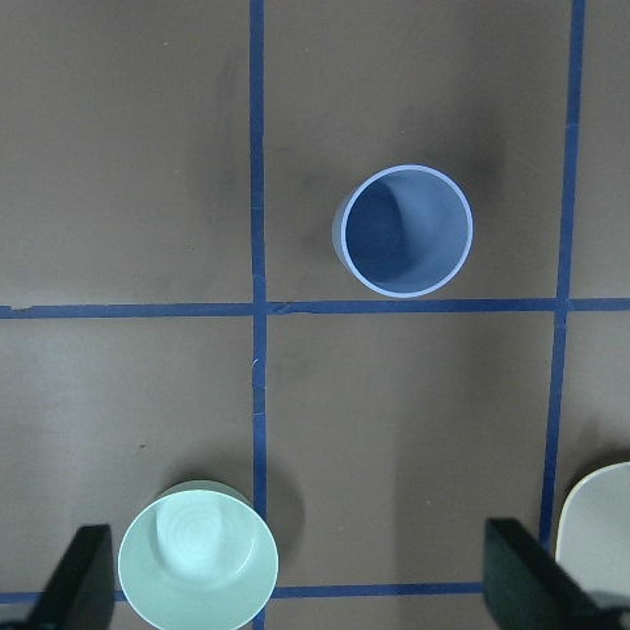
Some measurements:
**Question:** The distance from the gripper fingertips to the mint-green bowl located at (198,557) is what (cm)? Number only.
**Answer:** 36.8

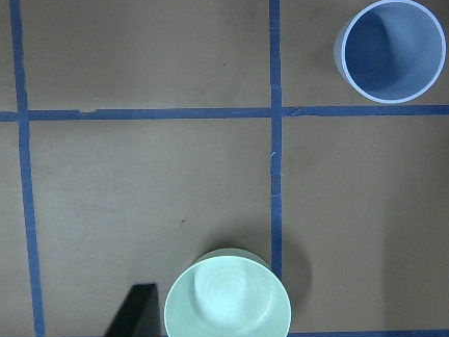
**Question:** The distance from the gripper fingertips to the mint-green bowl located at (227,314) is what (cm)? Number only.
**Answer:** 37.1

